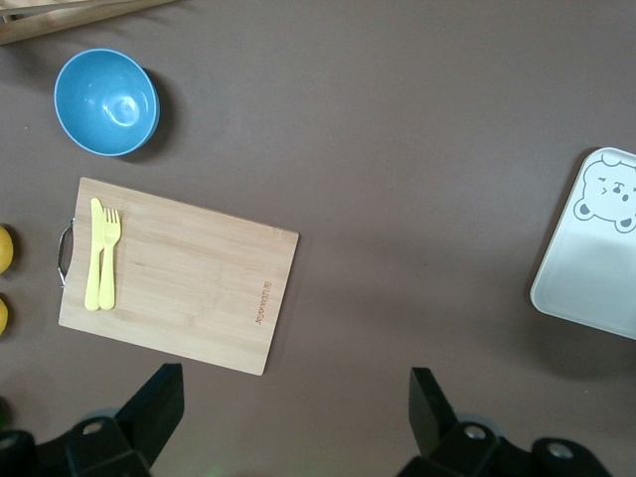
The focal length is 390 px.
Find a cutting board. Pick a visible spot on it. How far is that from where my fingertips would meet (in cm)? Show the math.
Where the fingertips would meet: pixel (296, 388), depth ~ 16.4 cm
Cutting board: pixel (202, 273), depth ~ 58.4 cm
Ahead = object depth - fingertip depth = 58.4 - 16.4 = 42.0 cm
Right of the fingertips ~ -17.0 cm
Down from the fingertips ~ -1.5 cm
Total distance = sqrt(ahead**2 + right**2 + down**2) = sqrt(42.0**2 + (-17.0)**2 + (-1.5)**2) = 45.3 cm
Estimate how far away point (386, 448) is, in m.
0.650
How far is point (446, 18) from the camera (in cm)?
53.7
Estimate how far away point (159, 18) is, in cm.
53.3
